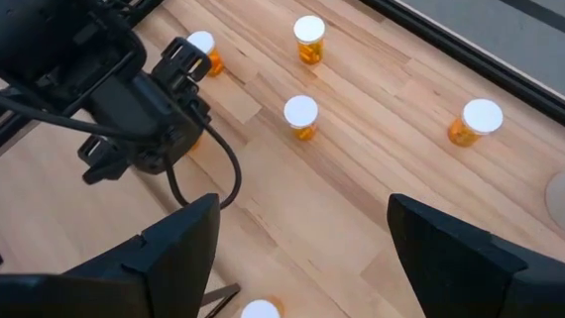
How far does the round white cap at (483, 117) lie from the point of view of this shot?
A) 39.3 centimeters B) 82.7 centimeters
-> A)
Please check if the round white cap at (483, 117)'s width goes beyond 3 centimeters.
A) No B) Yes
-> B)
